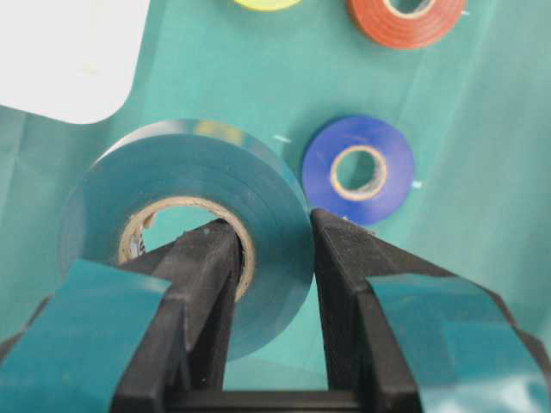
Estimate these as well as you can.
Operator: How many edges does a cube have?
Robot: Twelve edges
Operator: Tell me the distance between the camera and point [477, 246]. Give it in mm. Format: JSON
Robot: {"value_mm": 408}
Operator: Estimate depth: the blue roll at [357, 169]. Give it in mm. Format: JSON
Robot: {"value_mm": 385}
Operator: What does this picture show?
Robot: A gripper with black and teal fingers is positioned over a large roll of clear-looking tape on a green surface, with smaller blue, red and yellow rolls and a white object nearby.
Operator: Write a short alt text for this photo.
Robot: Gripper fingers reaching over rolls of tape on a green surface.
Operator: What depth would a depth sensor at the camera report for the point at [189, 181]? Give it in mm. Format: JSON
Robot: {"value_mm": 143}
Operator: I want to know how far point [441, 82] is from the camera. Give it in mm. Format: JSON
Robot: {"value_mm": 375}
